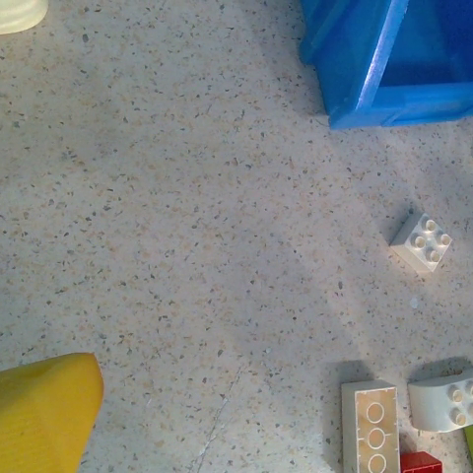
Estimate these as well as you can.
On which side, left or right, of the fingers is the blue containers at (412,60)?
Right.

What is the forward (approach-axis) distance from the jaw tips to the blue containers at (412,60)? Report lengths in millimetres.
281 mm.

